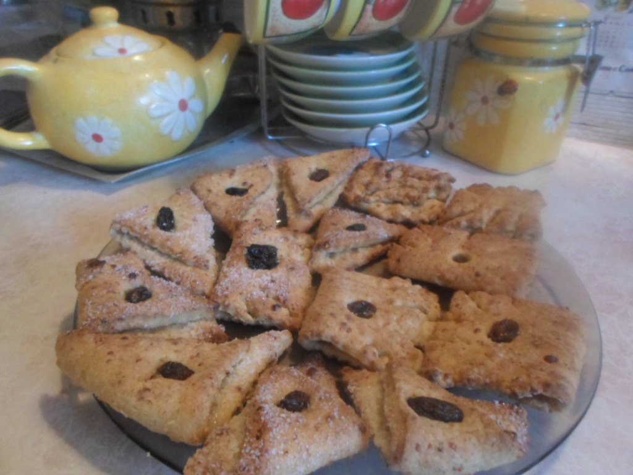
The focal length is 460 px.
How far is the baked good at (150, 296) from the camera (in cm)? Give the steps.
Edges: (76, 318), (213, 306)
True span ≈ 6.8 cm
Span in the image = √((213 − 76)² + (318 − 306)²) = 138 px
Depth = focal length × true span ÷ span in the image = 460 × 6.8 ÷ 138 = 22.7 cm
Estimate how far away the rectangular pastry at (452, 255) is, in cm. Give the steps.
Edges: (388, 250), (534, 270)
True span ≈ 8.2 cm
Span in the image = √((534 − 388)² + (270 − 250)²) = 147 px
Depth = focal length × true span ÷ span in the image = 460 × 8.2 ÷ 147 = 25.7 cm
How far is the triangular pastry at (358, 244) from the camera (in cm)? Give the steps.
Edges: (315, 232), (406, 231)
True span ≈ 5.4 cm
Span in the image = √((406 − 315)² + (232 − 231)²) = 91 px
Depth = focal length × true span ÷ span in the image = 460 × 5.4 ÷ 91 = 27.3 cm
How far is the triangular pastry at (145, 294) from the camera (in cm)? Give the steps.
Edges: (76, 319), (214, 306)
True span ≈ 6.9 cm
Span in the image = √((214 − 76)² + (319 − 306)²) = 139 px
Depth = focal length × true span ÷ span in the image = 460 × 6.9 ÷ 139 = 22.8 cm
